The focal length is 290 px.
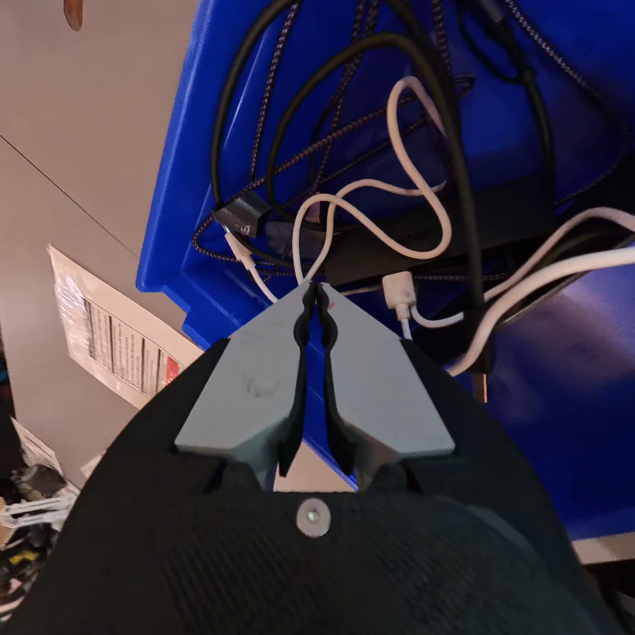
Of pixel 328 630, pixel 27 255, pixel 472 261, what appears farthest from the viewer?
pixel 27 255

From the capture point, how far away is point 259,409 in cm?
7.3

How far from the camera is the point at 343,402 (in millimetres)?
75

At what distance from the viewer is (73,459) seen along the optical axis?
76.7cm

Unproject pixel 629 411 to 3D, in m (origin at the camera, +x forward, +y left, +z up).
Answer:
(0.181, -0.191, -0.056)

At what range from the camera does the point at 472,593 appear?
43 mm

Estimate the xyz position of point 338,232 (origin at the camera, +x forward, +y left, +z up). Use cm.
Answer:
(16.8, -1.2, 4.9)

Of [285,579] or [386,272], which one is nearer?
[285,579]

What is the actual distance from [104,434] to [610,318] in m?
0.760

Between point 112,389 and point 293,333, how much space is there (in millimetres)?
516

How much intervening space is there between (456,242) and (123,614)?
0.155 m

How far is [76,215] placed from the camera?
32.4 cm

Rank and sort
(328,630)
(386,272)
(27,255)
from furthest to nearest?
(27,255), (386,272), (328,630)

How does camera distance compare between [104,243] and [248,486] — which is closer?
[248,486]

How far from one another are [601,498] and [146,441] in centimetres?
23.8

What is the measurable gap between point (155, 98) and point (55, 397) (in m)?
0.665

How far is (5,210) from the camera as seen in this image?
0.381 m

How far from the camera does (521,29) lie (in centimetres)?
12.5

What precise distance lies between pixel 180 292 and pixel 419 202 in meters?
0.153

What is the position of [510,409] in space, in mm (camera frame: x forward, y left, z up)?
(213, -139, -65)

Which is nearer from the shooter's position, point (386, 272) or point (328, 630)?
point (328, 630)

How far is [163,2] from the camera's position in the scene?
0.189 meters

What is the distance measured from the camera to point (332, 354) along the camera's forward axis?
9.0cm
